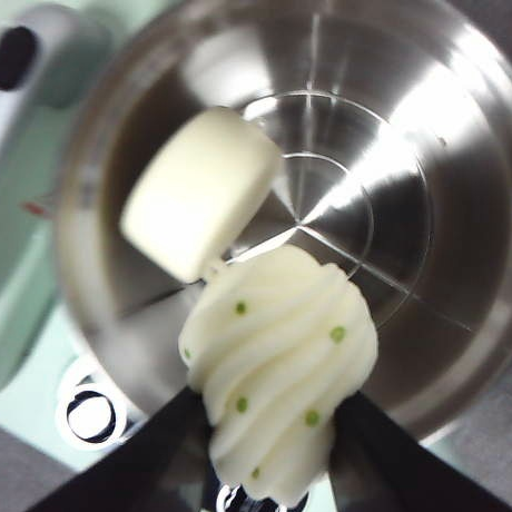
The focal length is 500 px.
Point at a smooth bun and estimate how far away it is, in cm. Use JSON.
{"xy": [200, 189], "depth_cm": 16.5}
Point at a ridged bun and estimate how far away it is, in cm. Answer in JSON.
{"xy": [281, 361], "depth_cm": 10.0}
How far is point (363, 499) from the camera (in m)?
0.086
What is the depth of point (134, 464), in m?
0.080
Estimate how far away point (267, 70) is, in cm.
18.8
